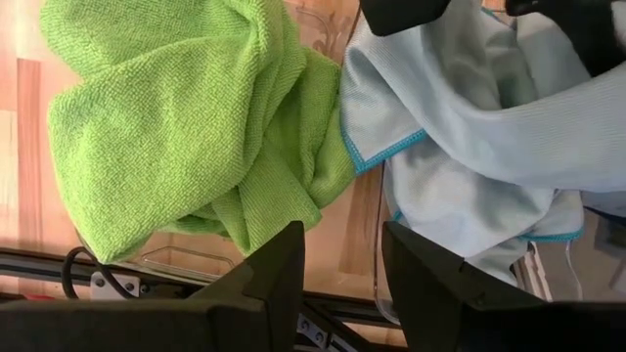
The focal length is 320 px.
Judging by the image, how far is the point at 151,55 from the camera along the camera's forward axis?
166 millimetres

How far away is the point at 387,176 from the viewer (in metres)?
0.237

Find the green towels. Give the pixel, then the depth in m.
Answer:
(186,116), 0.172 m

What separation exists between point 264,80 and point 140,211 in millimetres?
106

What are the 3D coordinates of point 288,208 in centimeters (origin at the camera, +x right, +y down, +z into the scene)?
(-1.9, 2.0, 22.0)

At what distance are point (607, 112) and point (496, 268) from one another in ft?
0.663

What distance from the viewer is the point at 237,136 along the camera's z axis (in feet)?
0.571

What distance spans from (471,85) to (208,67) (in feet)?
0.475

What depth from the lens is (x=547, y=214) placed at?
0.862 ft

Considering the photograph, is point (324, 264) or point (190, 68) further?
point (324, 264)

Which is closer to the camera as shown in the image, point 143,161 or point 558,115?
point 558,115

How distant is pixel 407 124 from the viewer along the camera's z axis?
207mm

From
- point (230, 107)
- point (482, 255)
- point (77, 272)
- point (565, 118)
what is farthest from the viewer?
point (77, 272)

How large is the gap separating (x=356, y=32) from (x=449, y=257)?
0.160 m

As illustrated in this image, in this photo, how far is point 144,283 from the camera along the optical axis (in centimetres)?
33.1

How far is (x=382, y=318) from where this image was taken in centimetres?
35.7

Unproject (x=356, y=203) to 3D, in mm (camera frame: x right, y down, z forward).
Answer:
(44, 27, 344)

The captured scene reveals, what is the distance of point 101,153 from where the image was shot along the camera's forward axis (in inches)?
6.77
